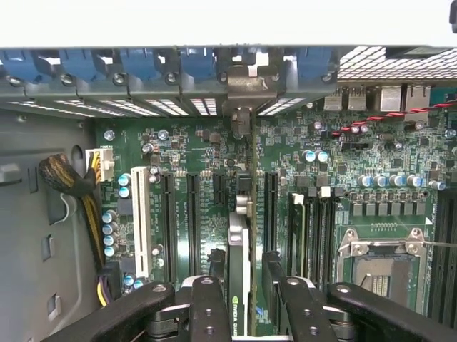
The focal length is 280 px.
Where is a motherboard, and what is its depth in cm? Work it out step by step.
Position in the image: (343, 199)
Opposite edges: (103, 233), (435, 207)
Span in the image = sqrt((435 - 103)**2 + (233 - 207)**2) = 333 px
Real span ~ 27.3 cm
Distance from the camera = focal length * real span / span in the image = 280 * 27.3 / 333 = 23.0 cm
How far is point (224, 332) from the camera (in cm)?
7.5
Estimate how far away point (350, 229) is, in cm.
23.2
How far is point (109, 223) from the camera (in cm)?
22.3
